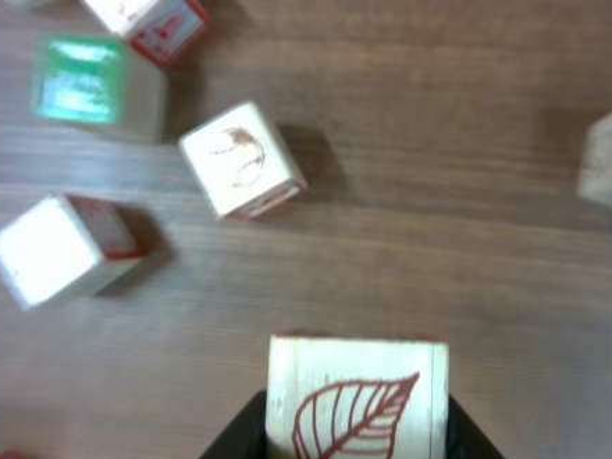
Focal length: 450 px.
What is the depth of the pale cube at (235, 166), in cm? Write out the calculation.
Actual size ≈ 3.2 cm
Opposite edges: (202, 185), (282, 141)
Size in the image = sqrt((282 - 202)^2 + (185 - 141)^2) = 91 px
Depth = focal length * actual size / size in the image = 450 * 3.2 / 91 = 15.8 cm
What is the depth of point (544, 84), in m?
0.18
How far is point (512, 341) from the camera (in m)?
0.18
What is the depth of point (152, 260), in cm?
18.8
